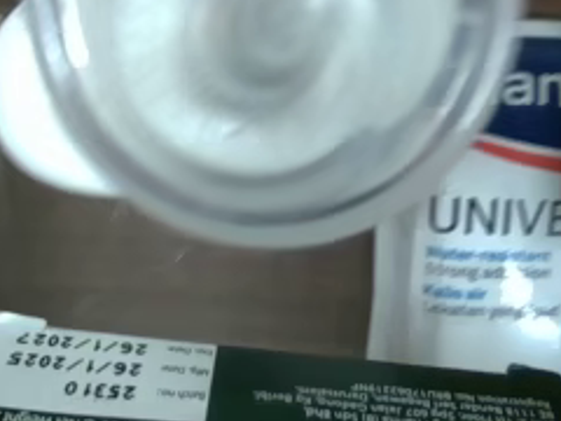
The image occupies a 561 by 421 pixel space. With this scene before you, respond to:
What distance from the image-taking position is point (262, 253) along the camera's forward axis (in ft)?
0.646

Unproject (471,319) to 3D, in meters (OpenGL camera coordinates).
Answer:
(0.039, -0.022, -0.156)

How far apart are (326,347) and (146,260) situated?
0.053m

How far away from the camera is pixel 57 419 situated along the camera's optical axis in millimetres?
72

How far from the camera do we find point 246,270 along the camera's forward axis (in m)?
0.197

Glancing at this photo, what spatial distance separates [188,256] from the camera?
19.5cm

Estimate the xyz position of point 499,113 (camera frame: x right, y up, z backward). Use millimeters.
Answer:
(42, 18, -149)

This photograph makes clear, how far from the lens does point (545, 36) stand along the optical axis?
14.9cm

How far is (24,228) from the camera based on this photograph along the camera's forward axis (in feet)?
0.625

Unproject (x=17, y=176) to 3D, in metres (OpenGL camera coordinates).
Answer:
(-0.065, 0.008, -0.188)

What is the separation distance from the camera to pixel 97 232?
192mm

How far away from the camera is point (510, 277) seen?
0.155 metres

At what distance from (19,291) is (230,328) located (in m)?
0.055

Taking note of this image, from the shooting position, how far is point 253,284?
19.8 centimetres

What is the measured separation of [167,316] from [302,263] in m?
0.038

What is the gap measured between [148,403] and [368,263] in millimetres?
130
